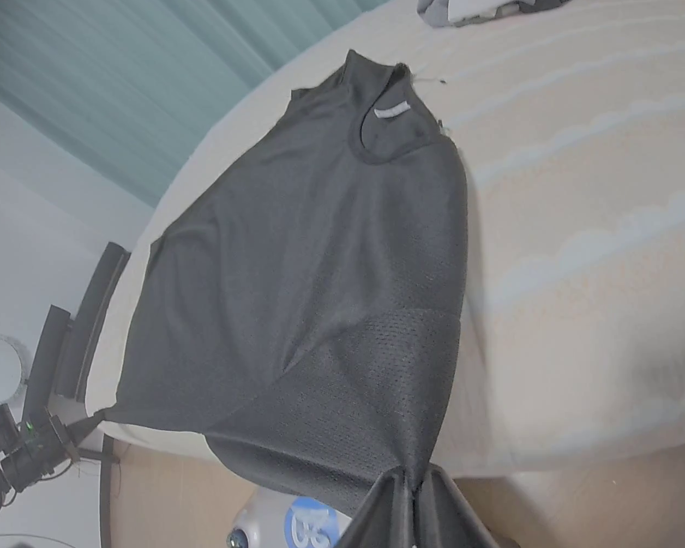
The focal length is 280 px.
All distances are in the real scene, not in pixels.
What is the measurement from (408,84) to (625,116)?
0.207 m

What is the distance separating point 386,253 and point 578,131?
0.139 metres

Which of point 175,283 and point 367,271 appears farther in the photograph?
point 175,283

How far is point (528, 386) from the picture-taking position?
8.6 centimetres

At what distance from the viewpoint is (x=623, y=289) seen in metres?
0.077

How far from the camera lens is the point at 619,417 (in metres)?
0.064

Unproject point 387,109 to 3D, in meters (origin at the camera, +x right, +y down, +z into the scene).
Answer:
(0.037, -0.160, 0.257)

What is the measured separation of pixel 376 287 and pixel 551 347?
0.282 feet

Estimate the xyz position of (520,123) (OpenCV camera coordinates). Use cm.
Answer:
(11.0, -10.5, 15.5)

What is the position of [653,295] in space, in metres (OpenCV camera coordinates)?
(0.118, 0.003, 0.067)

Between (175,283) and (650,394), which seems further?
(175,283)

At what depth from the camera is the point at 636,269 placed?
7.6cm

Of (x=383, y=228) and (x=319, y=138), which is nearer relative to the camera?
(x=383, y=228)

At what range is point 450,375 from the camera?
3.92 inches

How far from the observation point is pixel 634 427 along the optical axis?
60mm

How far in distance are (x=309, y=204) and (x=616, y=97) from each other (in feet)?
0.804

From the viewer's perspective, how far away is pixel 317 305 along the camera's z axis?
7.15 inches

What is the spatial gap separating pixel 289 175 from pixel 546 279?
27.2cm

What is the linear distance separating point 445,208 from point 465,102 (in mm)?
132

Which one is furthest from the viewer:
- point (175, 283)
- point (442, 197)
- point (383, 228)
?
point (175, 283)

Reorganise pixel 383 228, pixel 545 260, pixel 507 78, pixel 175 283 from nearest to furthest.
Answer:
pixel 545 260, pixel 383 228, pixel 507 78, pixel 175 283

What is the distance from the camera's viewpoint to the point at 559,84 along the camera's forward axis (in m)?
0.152

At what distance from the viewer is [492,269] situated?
117 mm
